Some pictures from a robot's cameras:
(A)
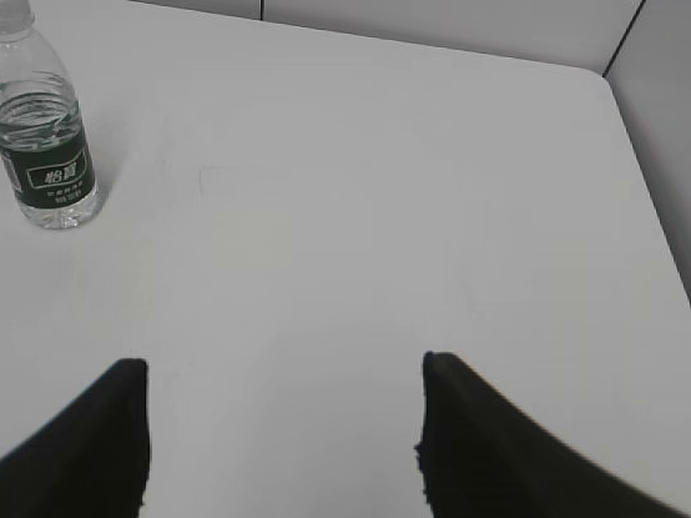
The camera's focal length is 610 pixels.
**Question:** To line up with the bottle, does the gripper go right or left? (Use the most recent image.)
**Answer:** left

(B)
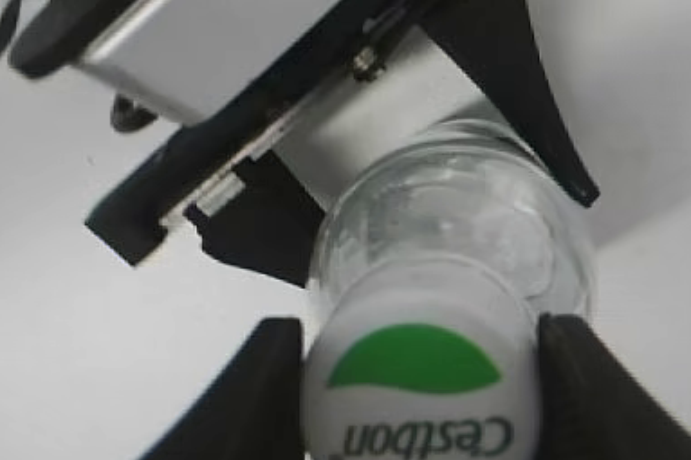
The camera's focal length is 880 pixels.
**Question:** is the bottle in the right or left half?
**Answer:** right

